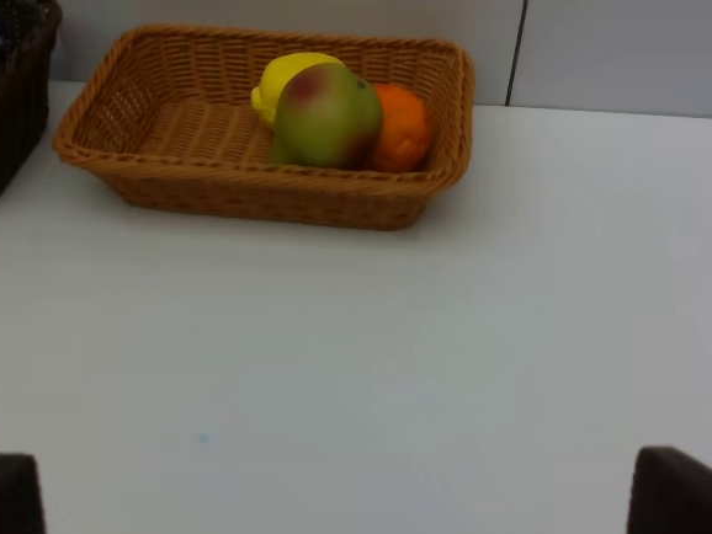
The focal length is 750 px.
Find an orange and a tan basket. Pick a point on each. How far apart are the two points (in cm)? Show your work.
Orange: at (407, 129), depth ≈ 56.4 cm
Tan basket: at (163, 123), depth ≈ 66.3 cm
Offset in the image plane ≈ 20.5 cm
Depth offset = 66.3 - 56.4 = 9.9 cm
Distance = sqrt(offset in the image plane^2 + depth offset^2) = sqrt(20.5^2 + 9.9^2) = 22.8 cm
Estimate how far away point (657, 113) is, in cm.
66.7
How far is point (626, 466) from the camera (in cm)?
43.4
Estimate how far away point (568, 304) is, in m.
0.520
